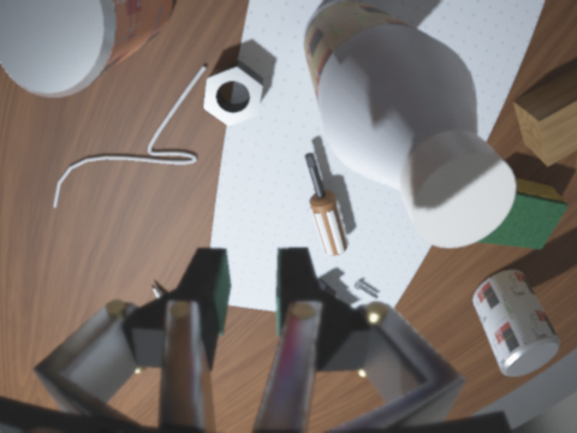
the can at <71, 39> relative offset (hand frame): Left: 89 mm, then up: 64 mm, then forward: 79 mm.
gripper advance to level with the bolt at <366, 290>: 223 mm.
fingertip offset to the block at <575, 108>: Right: 236 mm, then up: 21 mm, then forward: 159 mm.
gripper-frame in-plane fingertip move to the bottle at <403, 111>: Right: 44 mm, then up: 38 mm.
